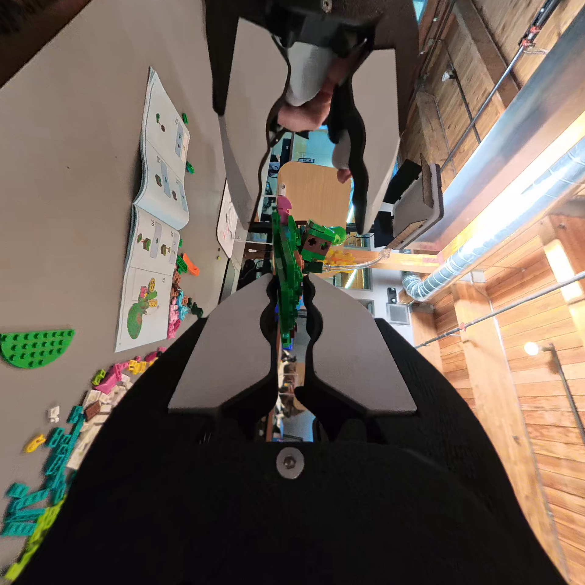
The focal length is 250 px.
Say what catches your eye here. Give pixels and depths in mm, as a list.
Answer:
- green brick plate assembly (286, 285): 110 mm
- grey table (79, 158): 242 mm
- open instruction booklet (158, 215): 379 mm

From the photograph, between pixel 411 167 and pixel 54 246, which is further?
pixel 411 167

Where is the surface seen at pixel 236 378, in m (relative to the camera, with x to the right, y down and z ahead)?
(-0.016, 0.025, 0.071)

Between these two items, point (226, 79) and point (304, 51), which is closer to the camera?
point (226, 79)

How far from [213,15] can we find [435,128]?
5.943m

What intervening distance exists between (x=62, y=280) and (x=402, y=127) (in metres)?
0.309

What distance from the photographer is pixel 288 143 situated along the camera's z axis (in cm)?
305.1

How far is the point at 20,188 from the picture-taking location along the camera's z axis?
19.4 centimetres

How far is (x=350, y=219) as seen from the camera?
8.860 feet

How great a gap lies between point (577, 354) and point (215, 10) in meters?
3.309

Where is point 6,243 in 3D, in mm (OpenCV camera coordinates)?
(-219, -37, 188)

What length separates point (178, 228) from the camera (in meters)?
0.442

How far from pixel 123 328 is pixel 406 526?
0.375m

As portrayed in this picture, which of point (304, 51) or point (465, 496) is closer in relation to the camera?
point (465, 496)

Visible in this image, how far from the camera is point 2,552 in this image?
20.3cm

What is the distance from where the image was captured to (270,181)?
3.626m

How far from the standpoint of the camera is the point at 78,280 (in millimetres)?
254

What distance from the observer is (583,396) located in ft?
6.813
